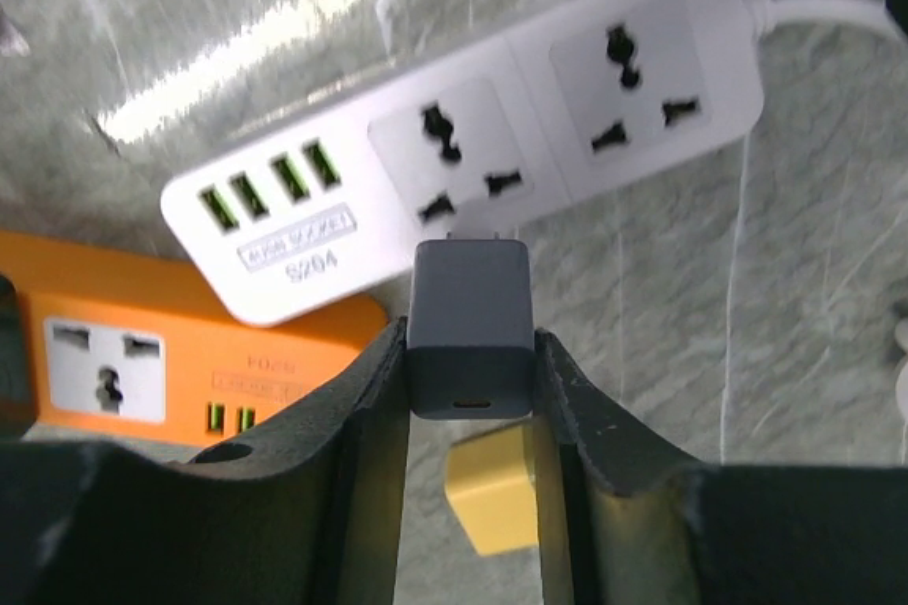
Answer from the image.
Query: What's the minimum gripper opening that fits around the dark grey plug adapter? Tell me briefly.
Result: The dark grey plug adapter: about 1.0 inches.
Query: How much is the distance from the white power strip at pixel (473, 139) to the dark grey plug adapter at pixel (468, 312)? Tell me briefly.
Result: Roughly 2.0 inches.
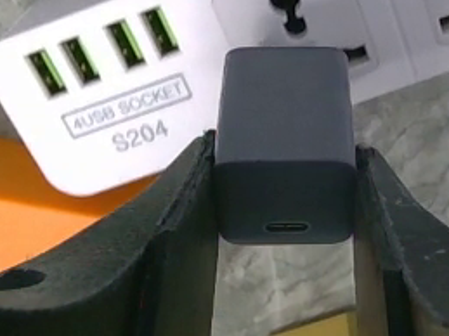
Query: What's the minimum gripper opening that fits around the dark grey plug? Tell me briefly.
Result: The dark grey plug: about 1.0 inches.
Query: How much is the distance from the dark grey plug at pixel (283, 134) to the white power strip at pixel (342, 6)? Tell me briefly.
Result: Roughly 1.9 inches.
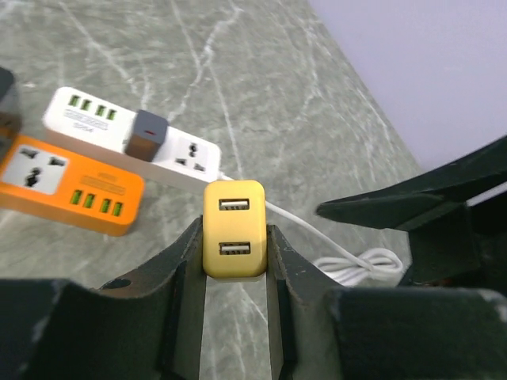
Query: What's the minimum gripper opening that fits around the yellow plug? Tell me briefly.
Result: The yellow plug: about 1.0 inches.
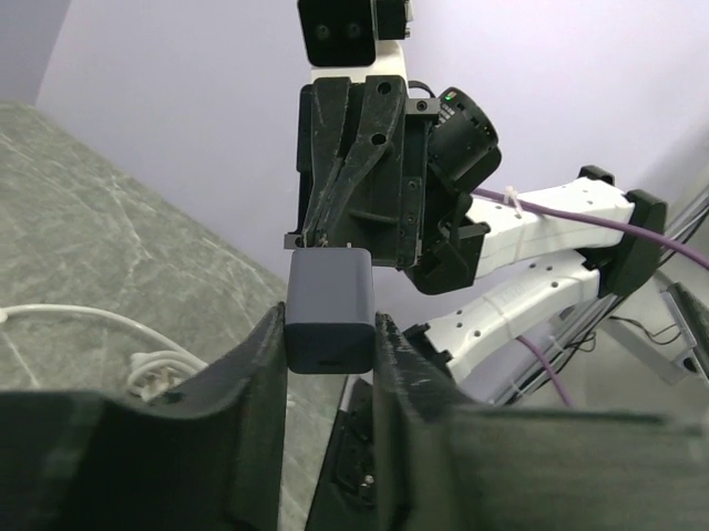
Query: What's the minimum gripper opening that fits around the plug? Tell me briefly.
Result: The plug: about 1.0 inches.
